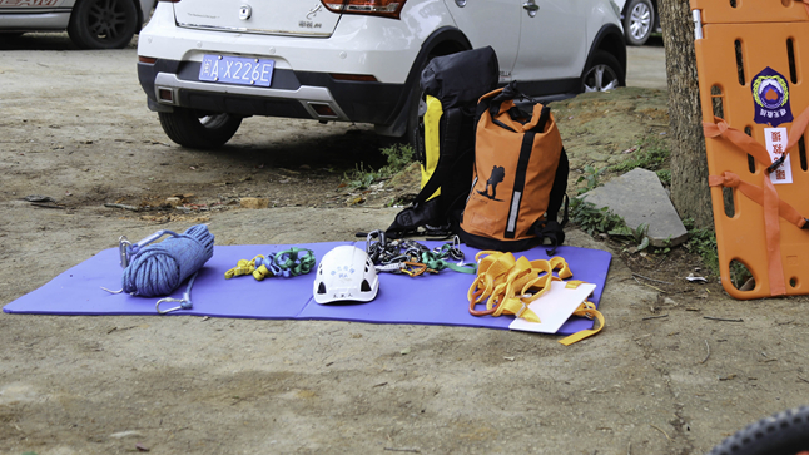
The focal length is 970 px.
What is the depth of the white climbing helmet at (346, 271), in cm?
402.7
